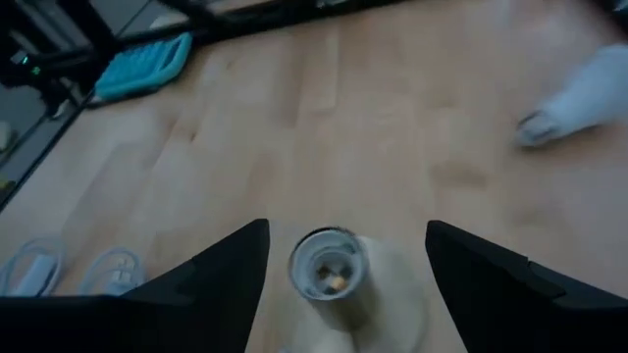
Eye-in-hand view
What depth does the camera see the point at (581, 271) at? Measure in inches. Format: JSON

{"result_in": 7.9}

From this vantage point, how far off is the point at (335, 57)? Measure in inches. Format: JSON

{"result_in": 16.8}

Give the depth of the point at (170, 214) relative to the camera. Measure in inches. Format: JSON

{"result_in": 12.7}

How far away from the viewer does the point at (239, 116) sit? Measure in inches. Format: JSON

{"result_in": 15.6}

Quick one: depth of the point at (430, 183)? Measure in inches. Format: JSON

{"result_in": 10.6}

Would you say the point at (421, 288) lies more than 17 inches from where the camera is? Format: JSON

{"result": false}

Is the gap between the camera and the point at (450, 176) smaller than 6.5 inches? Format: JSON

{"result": false}

